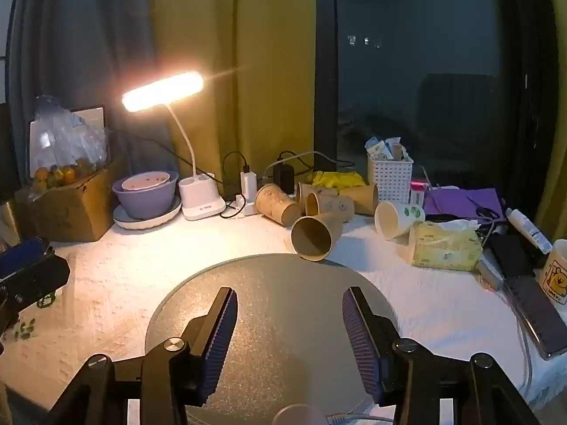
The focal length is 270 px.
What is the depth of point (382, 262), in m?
0.42
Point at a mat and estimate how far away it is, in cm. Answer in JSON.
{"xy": [275, 330], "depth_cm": 30.4}
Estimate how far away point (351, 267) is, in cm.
41.6
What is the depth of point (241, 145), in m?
0.62
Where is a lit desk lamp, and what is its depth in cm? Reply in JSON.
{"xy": [163, 96], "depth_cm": 41.2}
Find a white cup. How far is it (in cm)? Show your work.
Position in the image: (394, 219)
Edges: (399, 201), (399, 236)
Span in the image = 236 - 201 = 35 px
Real span: about 6.2 cm
Distance = focal length * real span / span in the image = 270 * 6.2 / 35 = 47.8 cm
